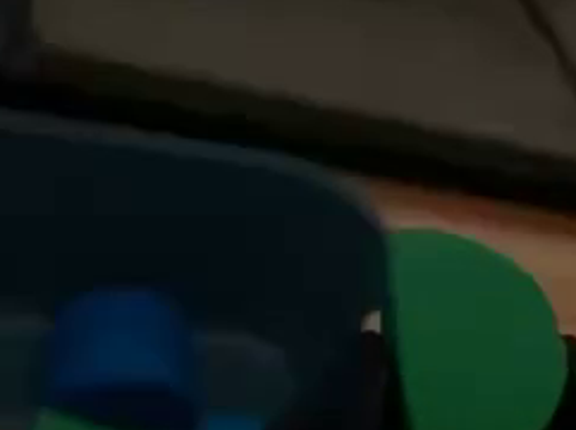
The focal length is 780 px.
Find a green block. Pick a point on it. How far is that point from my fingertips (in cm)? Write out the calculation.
Where the fingertips would meet: pixel (476, 367), depth ≈ 11.0 cm
Green block: pixel (462, 388), depth ≈ 8.8 cm
Forward = object depth − fingertip depth = 8.8 − 11.0 = -2.2 cm
Right of the fingertips ≈ -0.4 cm
Down from the fingertips ≈ -0.1 cm
Distance = √(forward² + right² + down²) = √((-2.2)² + (-0.4)² + (-0.1)²) = 2.2 cm
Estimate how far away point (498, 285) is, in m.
0.097
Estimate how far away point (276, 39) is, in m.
2.113
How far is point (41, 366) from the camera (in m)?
0.195
